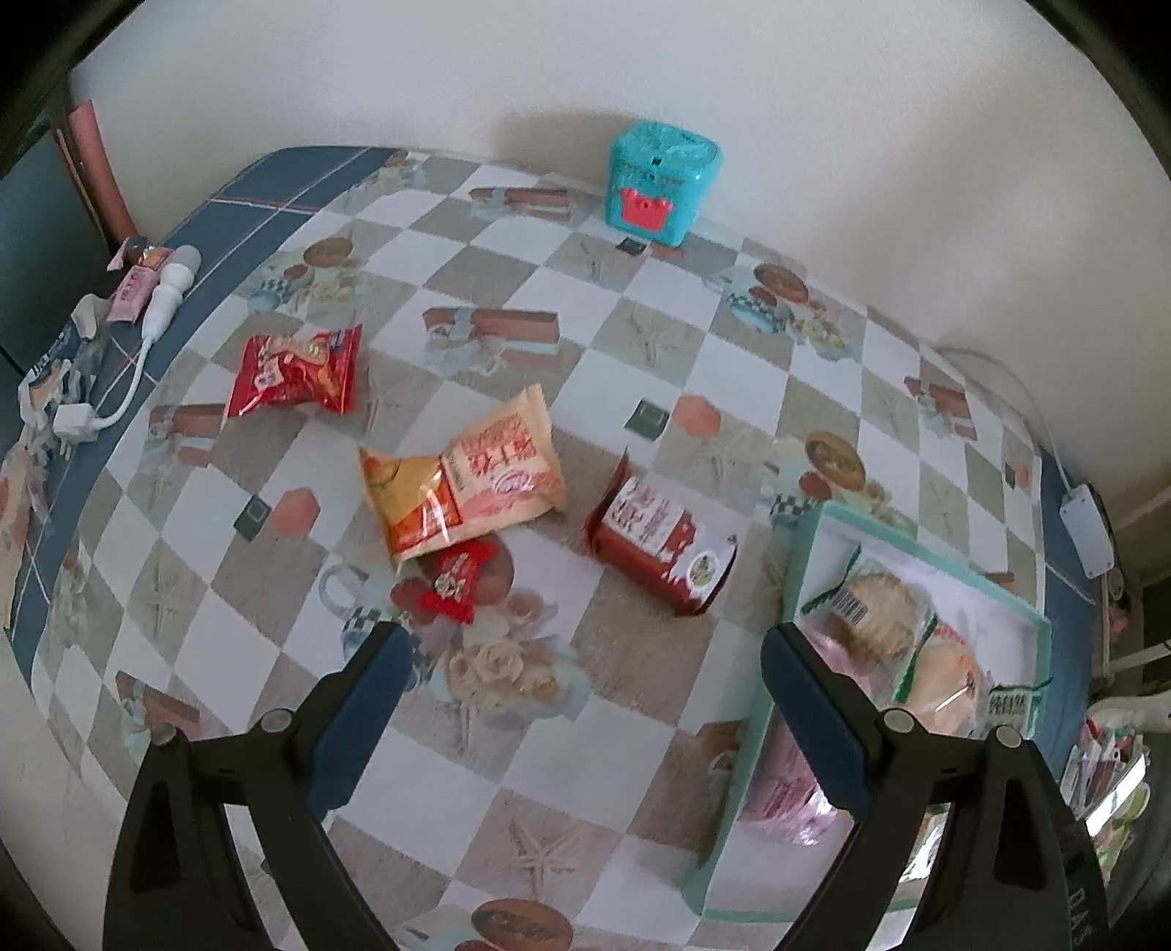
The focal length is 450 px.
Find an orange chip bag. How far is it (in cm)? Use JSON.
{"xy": [498, 477], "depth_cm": 20.2}
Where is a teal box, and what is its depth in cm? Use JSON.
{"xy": [664, 170], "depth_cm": 25.7}
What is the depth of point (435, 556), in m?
0.21
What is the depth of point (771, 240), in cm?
34.4
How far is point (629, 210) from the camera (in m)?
0.31
